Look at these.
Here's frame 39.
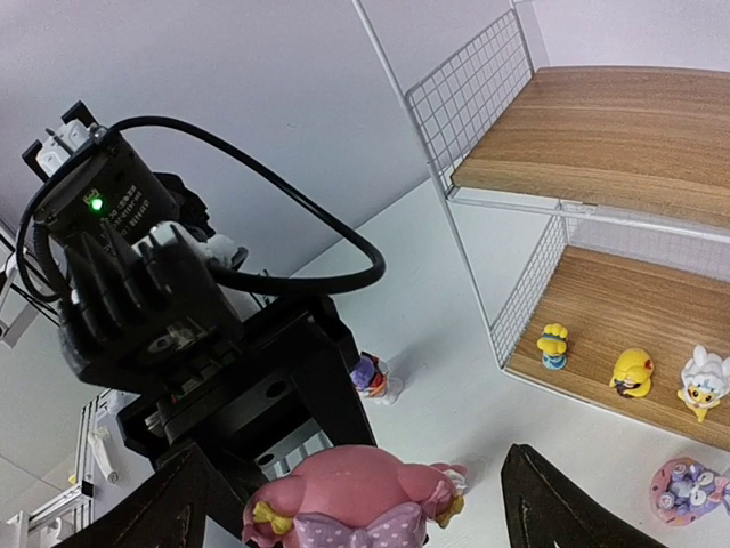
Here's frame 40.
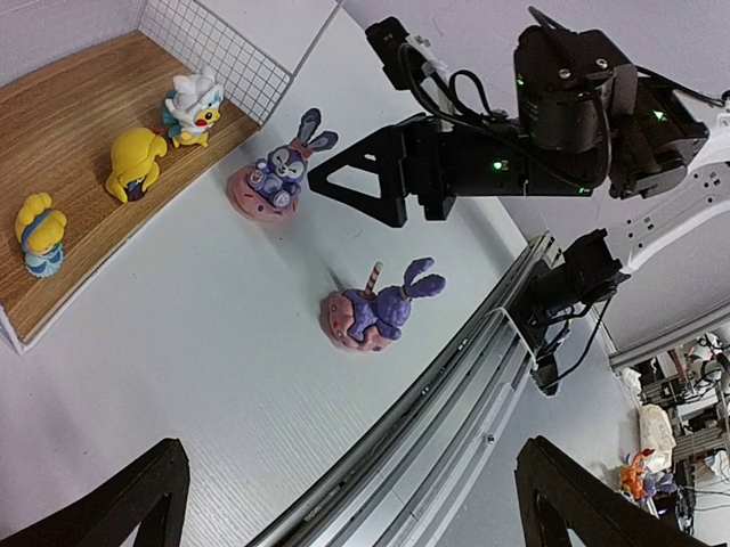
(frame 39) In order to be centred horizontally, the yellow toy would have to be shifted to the left.
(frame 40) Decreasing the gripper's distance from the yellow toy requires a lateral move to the left.
